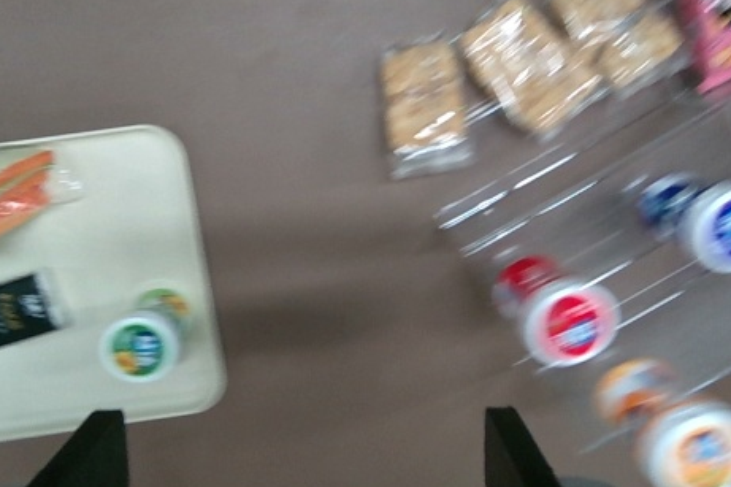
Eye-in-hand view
Q: Work out how the tool tip must move in its own frame to touch the orange-lidded bottle at pixel 695,449. I need it in centimetres.
A: 20.7 cm to the right, 11.1 cm down, 18.0 cm forward
Q: Is the white lid at pixel 145,343 still farther away than 50 cm along the line the tool tip is pointing?
A: No
Q: Does the end effector have to travel left to line up with the white lid at pixel 145,343?
A: Yes
